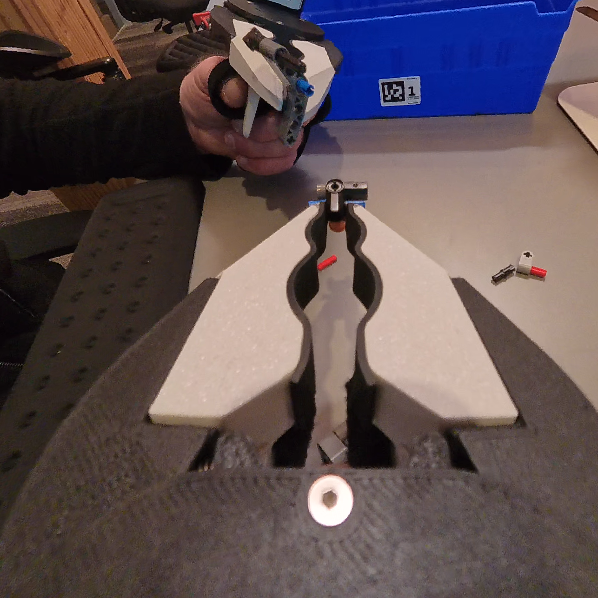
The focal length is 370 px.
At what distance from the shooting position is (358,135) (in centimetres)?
36.3

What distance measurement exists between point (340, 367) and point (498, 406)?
169 millimetres

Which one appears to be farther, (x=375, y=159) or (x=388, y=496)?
(x=375, y=159)

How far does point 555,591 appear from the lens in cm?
4.5

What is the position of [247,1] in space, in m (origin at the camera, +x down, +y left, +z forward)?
(-0.221, 0.038, 0.252)

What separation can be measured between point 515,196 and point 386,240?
232 mm

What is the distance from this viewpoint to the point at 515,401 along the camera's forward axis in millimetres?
66

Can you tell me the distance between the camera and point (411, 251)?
0.333ft

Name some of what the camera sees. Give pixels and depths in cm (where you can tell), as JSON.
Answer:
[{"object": "red pin", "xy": [328, 262]}, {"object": "blue bin", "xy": [435, 28], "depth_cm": 27.5}]

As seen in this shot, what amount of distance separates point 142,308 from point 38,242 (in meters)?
0.405

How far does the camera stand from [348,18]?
0.450m

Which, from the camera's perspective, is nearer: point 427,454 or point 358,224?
point 427,454

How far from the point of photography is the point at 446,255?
0.258 metres

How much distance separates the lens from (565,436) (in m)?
0.061

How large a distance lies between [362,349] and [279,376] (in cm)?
1.8

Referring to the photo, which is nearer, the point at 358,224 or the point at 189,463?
the point at 189,463

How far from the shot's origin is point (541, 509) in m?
0.051

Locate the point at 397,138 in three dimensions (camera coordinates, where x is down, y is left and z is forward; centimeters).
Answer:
(-16.1, -10.0, 34.6)
